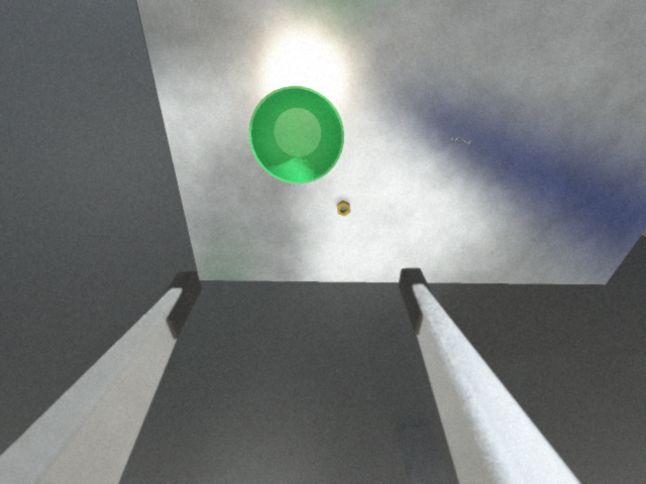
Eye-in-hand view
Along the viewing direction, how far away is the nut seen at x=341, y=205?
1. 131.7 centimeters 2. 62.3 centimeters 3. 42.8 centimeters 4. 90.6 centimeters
3.
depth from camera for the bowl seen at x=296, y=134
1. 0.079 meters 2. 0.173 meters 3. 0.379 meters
3.
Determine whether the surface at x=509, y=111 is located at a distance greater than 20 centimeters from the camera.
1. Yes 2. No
1.
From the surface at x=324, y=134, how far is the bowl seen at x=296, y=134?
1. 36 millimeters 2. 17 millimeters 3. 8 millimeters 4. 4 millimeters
1.
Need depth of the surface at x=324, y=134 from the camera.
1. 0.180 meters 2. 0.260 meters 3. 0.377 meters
3.
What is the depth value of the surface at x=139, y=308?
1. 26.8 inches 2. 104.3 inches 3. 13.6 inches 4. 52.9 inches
4.
